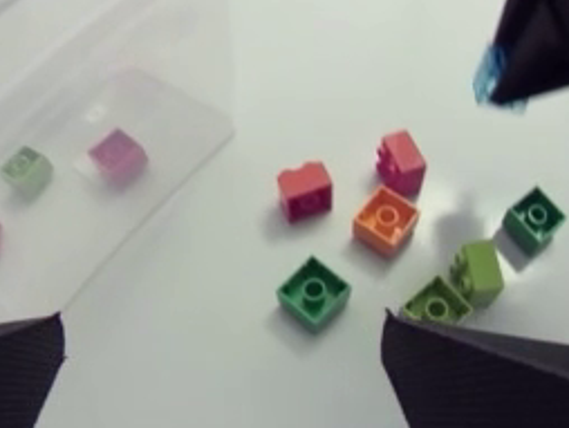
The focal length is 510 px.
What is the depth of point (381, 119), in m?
0.371
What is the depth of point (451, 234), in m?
0.311
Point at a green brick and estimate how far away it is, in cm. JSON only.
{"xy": [314, 294], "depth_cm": 30.2}
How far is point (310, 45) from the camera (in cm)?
42.7
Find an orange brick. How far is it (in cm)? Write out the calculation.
Position in the image: (384, 225)
Opposite edges: (364, 207), (409, 237)
Size in the image = sqrt((409 - 364)^2 + (237 - 207)^2) = 54 px
Real size: about 3.5 cm
Depth = focal length * real size / size in the image = 510 * 3.5 / 54 = 33.1 cm
